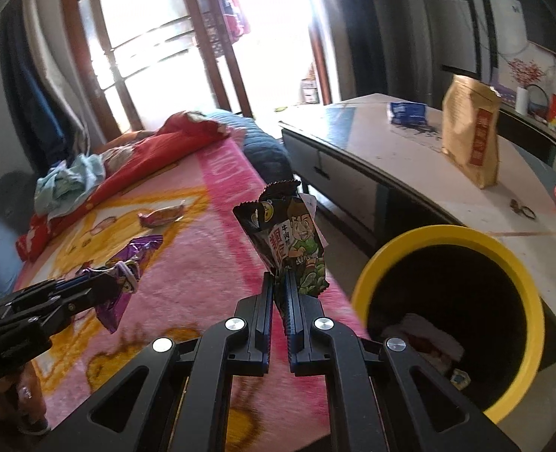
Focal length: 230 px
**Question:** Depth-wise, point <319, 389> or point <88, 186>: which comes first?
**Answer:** Point <319, 389>, by the look of it.

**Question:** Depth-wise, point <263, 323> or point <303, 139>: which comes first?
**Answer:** Point <263, 323>, by the look of it.

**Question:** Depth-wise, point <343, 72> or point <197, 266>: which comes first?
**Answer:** Point <197, 266>, by the look of it.

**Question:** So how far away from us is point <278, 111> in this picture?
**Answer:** Somewhere near 260.8 cm.

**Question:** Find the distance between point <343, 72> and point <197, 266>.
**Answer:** It comes to 172.8 cm.

